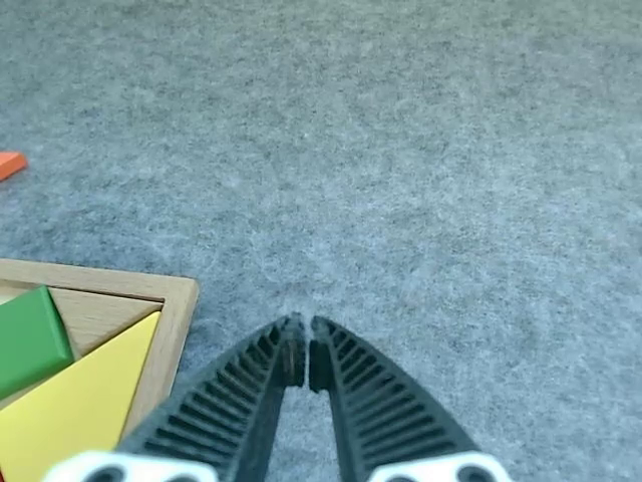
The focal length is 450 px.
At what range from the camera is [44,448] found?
15.3 centimetres

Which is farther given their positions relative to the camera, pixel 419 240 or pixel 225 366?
pixel 419 240

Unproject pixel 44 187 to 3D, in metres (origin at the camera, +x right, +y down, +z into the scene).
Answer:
(-0.139, -0.026, 0.220)

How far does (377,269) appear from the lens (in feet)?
0.65

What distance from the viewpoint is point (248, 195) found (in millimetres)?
216

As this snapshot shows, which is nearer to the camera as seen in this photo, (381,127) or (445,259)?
(445,259)

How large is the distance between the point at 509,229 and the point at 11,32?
12.39 inches

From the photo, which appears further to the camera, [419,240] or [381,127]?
[381,127]

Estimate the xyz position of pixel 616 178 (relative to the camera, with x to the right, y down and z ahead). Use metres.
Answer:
(0.138, -0.031, 0.221)

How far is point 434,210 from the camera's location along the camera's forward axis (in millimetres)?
212

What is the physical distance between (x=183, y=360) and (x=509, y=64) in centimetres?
23.3

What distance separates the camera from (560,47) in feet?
0.88

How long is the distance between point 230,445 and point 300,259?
118mm

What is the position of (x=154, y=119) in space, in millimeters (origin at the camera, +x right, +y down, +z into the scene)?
(-95, -64, 241)

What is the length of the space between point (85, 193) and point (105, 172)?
0.047 feet

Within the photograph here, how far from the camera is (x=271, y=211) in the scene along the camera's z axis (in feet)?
0.69

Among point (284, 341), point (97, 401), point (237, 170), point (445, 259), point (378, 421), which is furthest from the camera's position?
point (237, 170)

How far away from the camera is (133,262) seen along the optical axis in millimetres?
199

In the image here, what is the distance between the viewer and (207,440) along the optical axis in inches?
3.33

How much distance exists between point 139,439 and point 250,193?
0.15 metres

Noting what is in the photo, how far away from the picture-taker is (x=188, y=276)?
19.5 centimetres

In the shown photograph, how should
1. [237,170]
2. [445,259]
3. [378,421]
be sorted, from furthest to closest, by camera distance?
[237,170] → [445,259] → [378,421]

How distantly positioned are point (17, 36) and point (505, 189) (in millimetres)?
301
